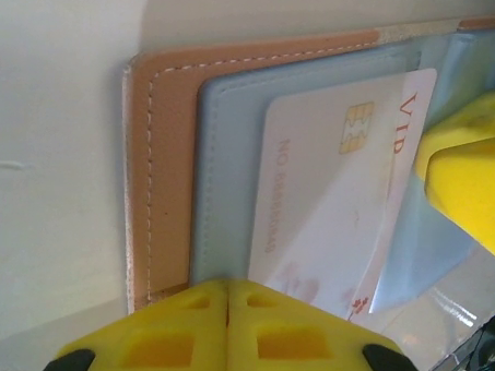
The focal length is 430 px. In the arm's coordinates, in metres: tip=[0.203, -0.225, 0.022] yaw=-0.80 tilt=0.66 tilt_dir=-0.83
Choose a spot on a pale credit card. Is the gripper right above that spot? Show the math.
Pale credit card: at (338, 147)
Spot straight below the gripper: (210, 284)
Offset right in the picture ≈ 0.031 m
Offset up in the picture ≈ 0.028 m
Picture right, in the arm's axes = (cos(yaw), sin(yaw)) = (cos(-0.80), sin(-0.80)) = (0.697, -0.717)
Picture up, in the arm's axes = (-sin(yaw), cos(yaw)) = (0.717, 0.697)
Move = offset right × picture right + offset up × picture up = 0.031 × (0.697, -0.717) + 0.028 × (0.717, 0.697) = (0.042, -0.003) m
New position = tip + move = (0.203, -0.225) + (0.042, -0.003) = (0.245, -0.228) m
Distance to move = √(0.042² + (-0.003)²) = 0.042 m
Lined up (within 0.02 m)? 0.042 ≥ 0.02, so no
